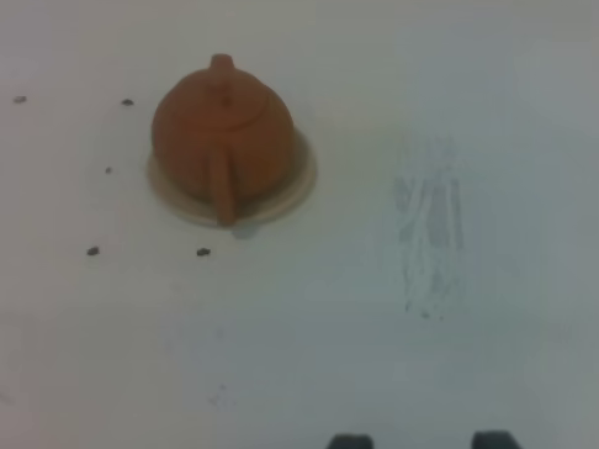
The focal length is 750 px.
Operator: What's the actual width across the round reddish-brown clay teapot (m)? Tell me briefly.
Robot: About 0.088 m across.
